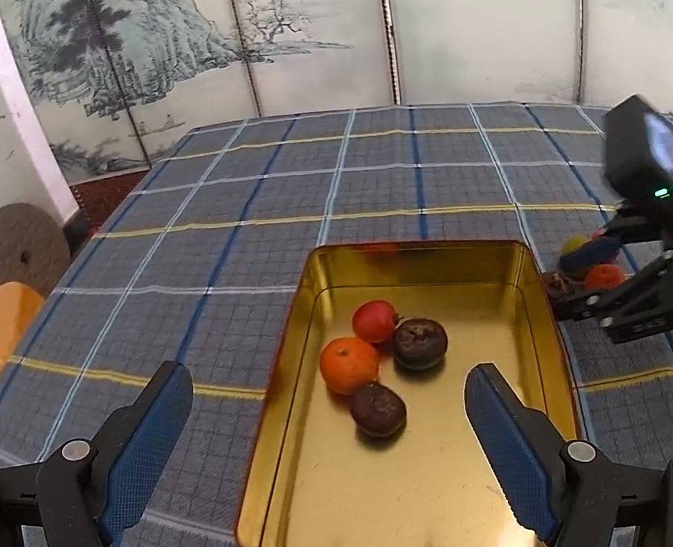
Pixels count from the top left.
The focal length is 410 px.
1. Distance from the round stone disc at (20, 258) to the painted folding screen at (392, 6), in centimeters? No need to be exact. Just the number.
154
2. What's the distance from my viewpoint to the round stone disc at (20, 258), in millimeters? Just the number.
1237
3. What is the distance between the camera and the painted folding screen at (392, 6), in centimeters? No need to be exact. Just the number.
80
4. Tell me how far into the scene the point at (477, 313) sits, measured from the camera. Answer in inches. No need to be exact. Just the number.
12
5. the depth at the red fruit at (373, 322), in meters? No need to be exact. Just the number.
0.29
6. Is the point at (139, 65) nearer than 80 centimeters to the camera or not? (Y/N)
N
